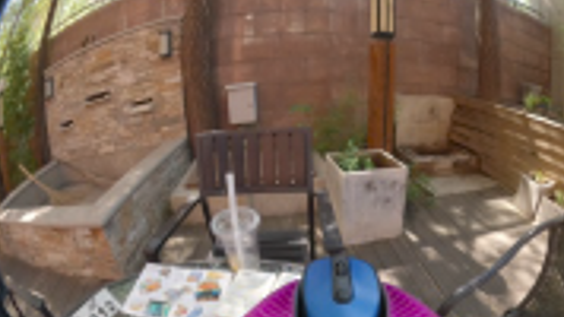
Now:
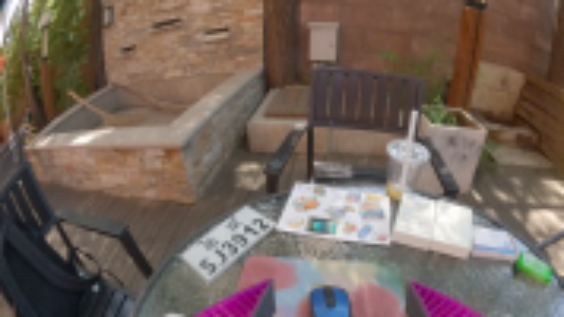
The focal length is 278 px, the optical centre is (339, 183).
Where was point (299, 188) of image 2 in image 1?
[149, 270]
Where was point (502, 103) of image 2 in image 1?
[433, 133]
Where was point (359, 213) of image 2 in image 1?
[194, 295]
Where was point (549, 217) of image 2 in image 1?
[499, 238]
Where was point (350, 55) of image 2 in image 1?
[270, 113]
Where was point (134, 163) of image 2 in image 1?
[69, 242]
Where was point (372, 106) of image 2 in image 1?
[261, 165]
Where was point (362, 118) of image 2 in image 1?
[252, 180]
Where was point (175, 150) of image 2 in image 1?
[98, 229]
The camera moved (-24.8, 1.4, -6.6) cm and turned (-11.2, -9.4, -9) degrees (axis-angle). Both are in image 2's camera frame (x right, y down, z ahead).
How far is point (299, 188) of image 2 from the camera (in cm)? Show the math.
In image 1: (149, 270)
Lens distortion: too large to triangulate
Depth ≈ 61.0 cm
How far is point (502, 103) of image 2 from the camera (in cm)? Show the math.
In image 1: (433, 133)
Lens distortion: too large to triangulate
Depth ≈ 305.9 cm
